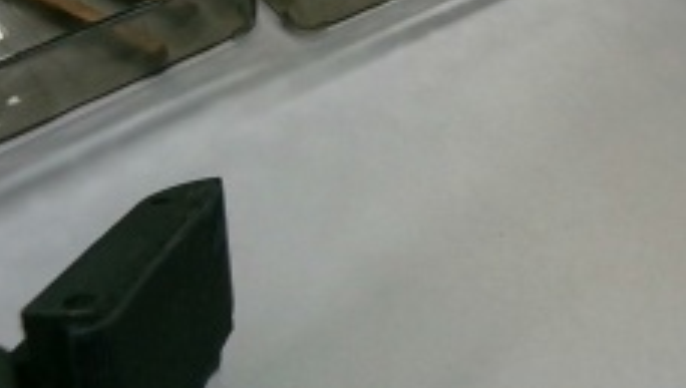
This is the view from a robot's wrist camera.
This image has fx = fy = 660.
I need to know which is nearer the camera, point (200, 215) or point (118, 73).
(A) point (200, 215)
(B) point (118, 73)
(A) point (200, 215)
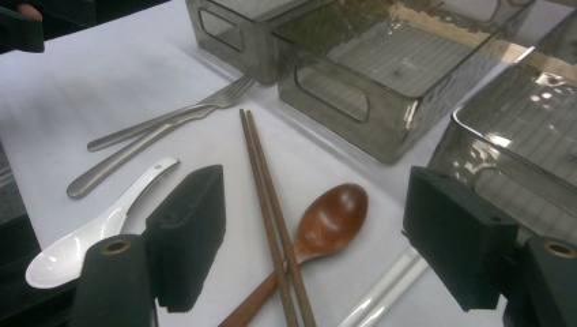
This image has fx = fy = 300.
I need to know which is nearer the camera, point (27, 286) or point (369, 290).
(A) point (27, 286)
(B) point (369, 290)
(B) point (369, 290)
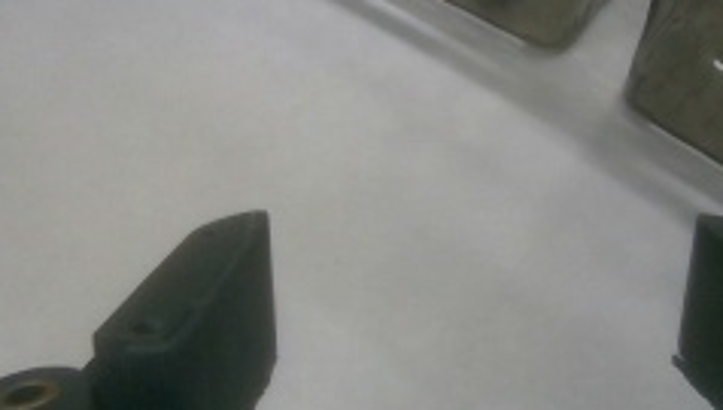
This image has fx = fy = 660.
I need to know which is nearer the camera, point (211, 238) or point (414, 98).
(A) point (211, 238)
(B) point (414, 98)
(A) point (211, 238)
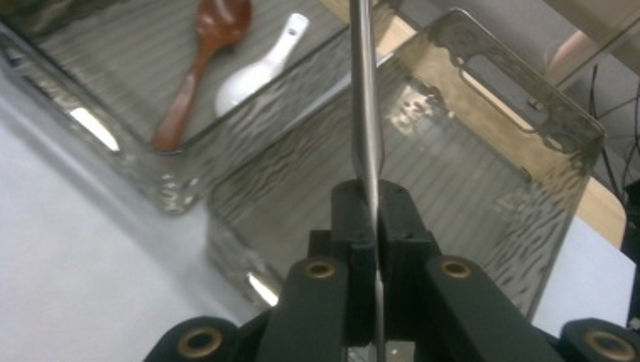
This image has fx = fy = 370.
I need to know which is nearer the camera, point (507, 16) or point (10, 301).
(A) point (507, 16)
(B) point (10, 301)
(B) point (10, 301)
